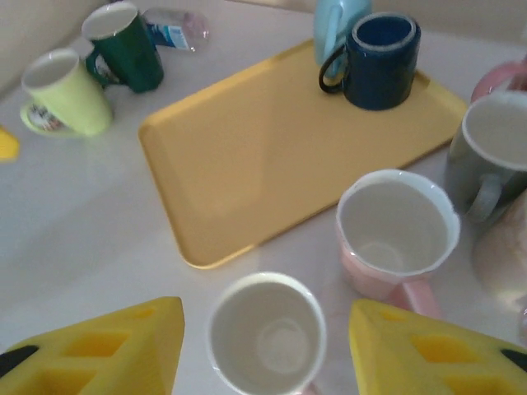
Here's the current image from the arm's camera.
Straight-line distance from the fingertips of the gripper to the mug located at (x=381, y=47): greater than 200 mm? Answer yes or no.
Yes

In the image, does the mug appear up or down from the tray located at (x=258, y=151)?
Up

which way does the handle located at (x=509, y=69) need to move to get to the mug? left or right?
Left

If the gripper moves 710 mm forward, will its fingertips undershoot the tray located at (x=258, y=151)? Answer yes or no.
No

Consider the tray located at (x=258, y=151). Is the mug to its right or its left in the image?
Right

